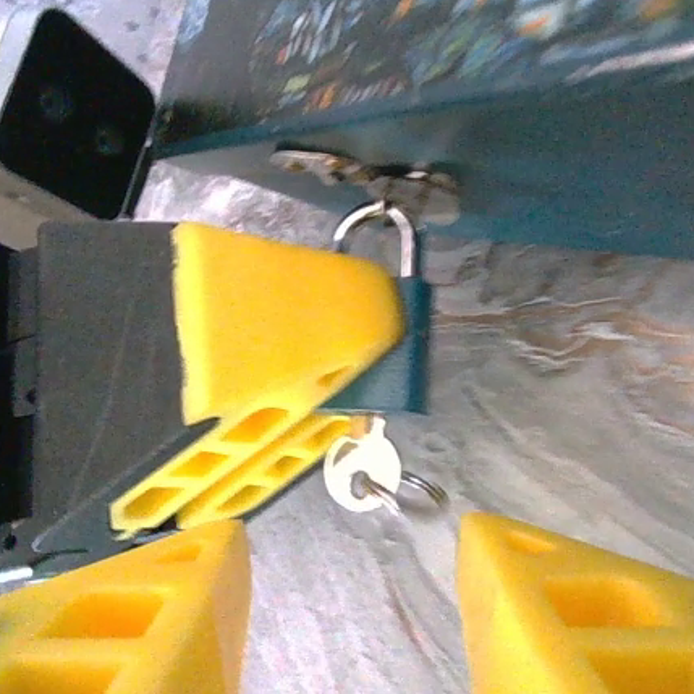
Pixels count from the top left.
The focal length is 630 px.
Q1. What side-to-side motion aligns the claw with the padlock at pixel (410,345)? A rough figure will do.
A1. 0.01 metres to the right

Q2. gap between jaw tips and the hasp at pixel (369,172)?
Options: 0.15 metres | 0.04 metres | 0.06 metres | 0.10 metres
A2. 0.06 metres

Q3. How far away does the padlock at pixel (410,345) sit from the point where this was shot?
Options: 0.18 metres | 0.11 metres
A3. 0.11 metres

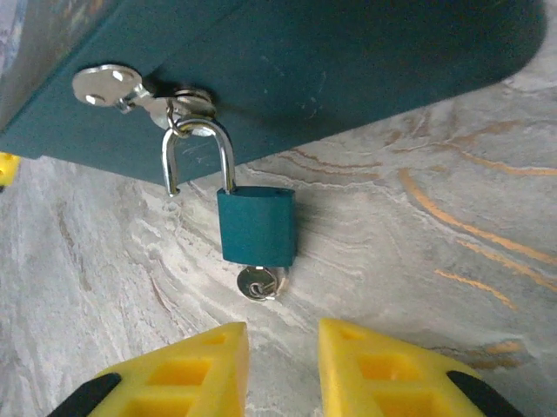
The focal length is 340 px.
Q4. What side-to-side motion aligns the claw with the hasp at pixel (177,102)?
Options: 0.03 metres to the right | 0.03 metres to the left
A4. 0.03 metres to the left

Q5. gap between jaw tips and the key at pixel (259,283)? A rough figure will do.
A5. 0.03 metres

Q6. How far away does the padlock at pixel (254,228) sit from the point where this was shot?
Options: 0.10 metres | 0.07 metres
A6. 0.10 metres

